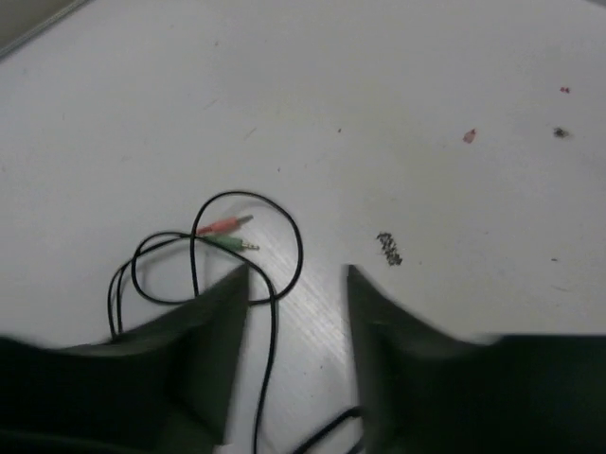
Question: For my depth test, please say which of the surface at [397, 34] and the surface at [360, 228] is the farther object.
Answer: surface at [397, 34]

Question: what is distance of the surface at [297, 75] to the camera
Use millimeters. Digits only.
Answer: 377

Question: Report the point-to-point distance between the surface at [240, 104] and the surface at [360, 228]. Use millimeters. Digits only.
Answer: 185

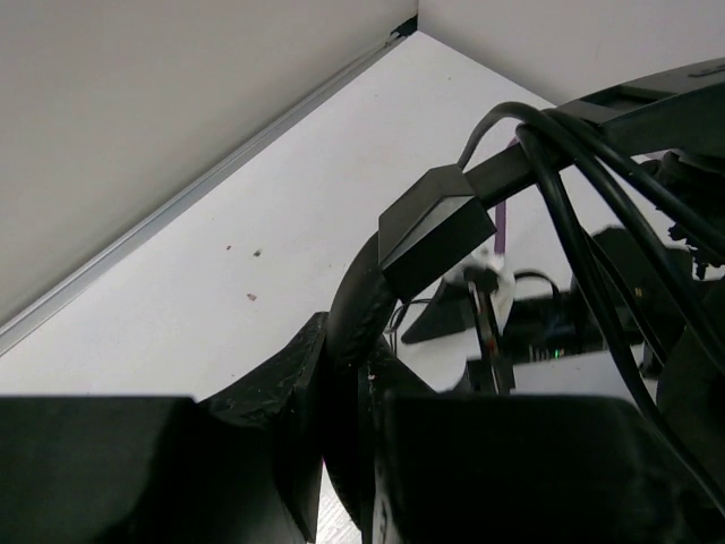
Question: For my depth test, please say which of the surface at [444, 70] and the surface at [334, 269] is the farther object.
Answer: surface at [444, 70]

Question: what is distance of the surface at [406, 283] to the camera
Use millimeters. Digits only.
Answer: 97

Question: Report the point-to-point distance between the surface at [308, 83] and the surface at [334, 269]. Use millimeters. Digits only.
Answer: 361

